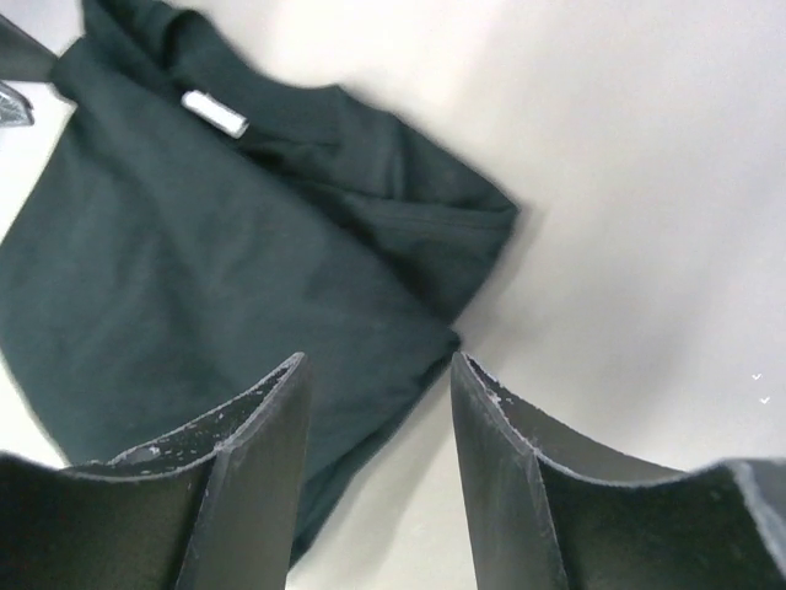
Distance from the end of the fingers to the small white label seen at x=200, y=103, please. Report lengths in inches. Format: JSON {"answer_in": 7.5}
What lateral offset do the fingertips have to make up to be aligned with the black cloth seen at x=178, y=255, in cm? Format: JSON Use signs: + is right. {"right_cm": -10.7}
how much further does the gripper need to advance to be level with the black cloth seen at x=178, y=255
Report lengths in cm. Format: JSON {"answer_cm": 9.7}
